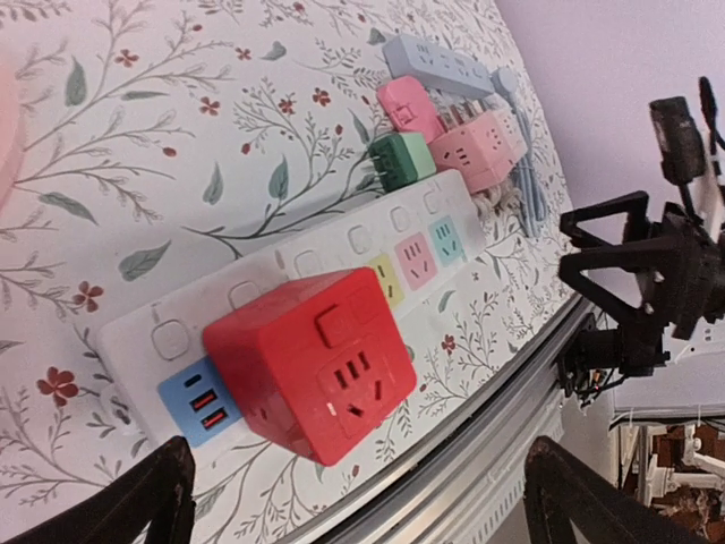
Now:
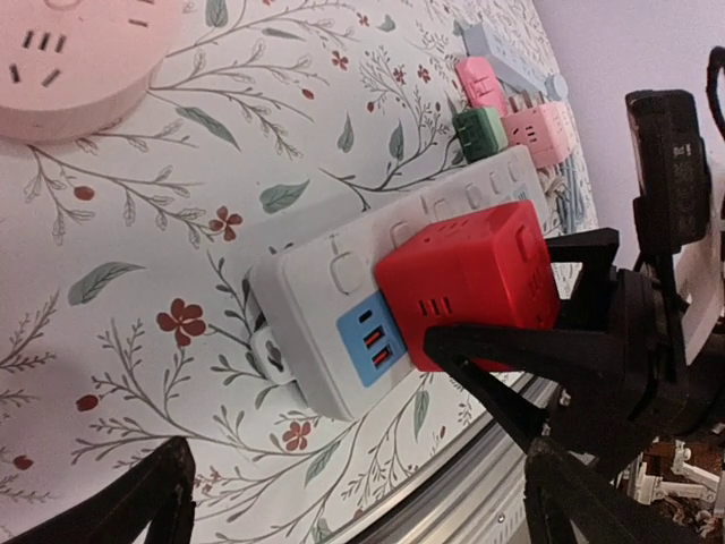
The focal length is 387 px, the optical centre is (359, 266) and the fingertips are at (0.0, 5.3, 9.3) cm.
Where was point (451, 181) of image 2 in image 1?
[327, 228]
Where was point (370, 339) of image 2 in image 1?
[200, 402]
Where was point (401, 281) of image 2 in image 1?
[220, 351]
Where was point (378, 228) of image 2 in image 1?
[212, 291]
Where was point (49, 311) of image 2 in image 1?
out of view
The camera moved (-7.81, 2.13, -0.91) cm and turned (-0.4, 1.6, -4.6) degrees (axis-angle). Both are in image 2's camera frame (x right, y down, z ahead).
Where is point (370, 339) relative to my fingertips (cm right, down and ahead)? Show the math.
In image 1: (200, 402)
Lens distortion: too large to triangulate
Depth ≈ 16.3 cm
Right of the camera = (x − centre x) × depth / focal length = (370 − 359) × 16.3 / 387 = 0.5 cm
Down from the camera = (y − centre y) × depth / focal length = (339 − 266) × 16.3 / 387 = 3.1 cm
Offset = (right, down, depth) − fingertips = (0.5, 3.1, 16.3) − (0.0, 5.3, 9.3) = (0.5, -2.2, 7.0) cm
Would the fingertips close on that exact spot? no
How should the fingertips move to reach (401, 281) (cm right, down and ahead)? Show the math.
In image 1: (220, 351)
Lens distortion: small
With the camera's turn undone = (220, 351) rotated by (0.4, -1.6, 4.6) degrees = (202, 337)
Parallax in x = 202 − 401 = -199 px
Pixels from centre = 202 − 359 = -157 px
Depth = (focal length × move right − pixels from centre × move ahead) / parallax = (387 × (-7.81) − (-157) × (-0.91)) / (-199) = (-3022.47 − 142.87) / (-199) = -3165.34 / (-199) = 15.9 cm
Right of the camera = (x − centre x) × depth / focal length = (401 − 359) × 15.9 / 387 = 1.7 cm
Down from the camera = (y − centre y) × depth / focal length = (281 − 266) × 15.9 / 387 = 0.6 cm
Offset = (right, down, depth) − fingertips = (1.7, 0.6, 15.9) − (0.0, 5.3, 9.3) = (1.7, -4.7, 6.6) cm
Would the fingertips close on that exact spot? no
